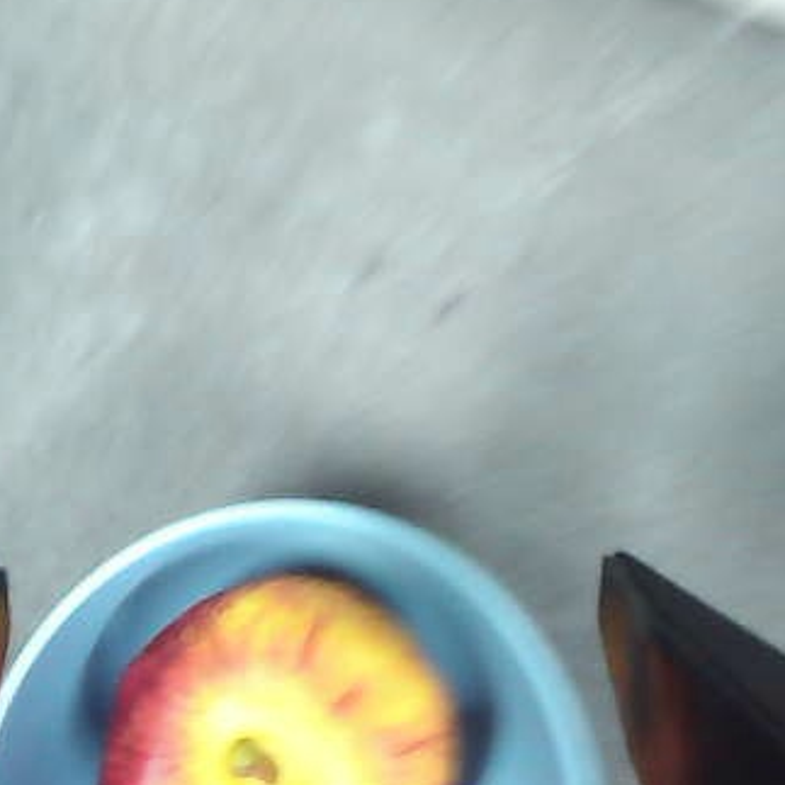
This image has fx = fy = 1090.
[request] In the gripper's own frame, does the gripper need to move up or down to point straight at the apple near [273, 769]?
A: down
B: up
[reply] A
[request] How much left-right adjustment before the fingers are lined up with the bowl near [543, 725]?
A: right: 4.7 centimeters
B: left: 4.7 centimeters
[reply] A
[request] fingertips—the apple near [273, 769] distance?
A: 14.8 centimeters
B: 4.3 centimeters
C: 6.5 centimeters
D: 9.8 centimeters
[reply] D
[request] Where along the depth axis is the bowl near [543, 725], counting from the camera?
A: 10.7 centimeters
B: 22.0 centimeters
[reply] B
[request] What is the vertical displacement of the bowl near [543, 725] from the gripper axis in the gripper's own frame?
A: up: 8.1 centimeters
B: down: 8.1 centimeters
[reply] B
